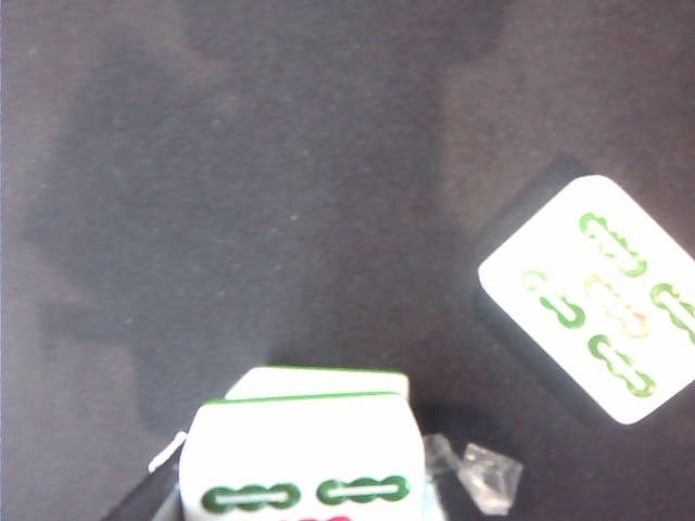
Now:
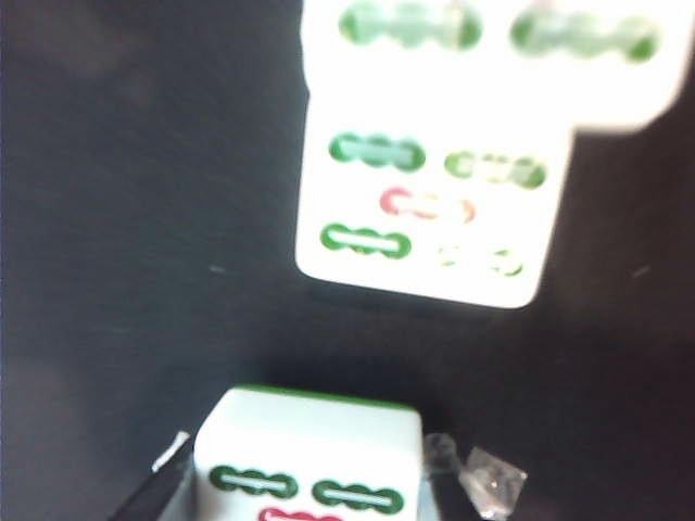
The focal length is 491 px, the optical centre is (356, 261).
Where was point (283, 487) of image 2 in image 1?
moved
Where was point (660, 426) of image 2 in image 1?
out of view
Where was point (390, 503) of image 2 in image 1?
moved
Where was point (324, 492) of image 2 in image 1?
moved
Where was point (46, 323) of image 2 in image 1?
out of view
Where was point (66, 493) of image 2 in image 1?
out of view
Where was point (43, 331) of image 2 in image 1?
out of view
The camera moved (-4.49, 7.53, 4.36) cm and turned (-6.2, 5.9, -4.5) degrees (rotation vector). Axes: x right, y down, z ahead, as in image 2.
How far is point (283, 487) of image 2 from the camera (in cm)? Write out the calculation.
Same point in image 1: it moved, so can't triangulate
Estimated depth ≈ 9.8 cm
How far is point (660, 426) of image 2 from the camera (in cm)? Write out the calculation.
Same point in image 1: out of view, so can't triangulate
Estimated depth ≈ 11.6 cm
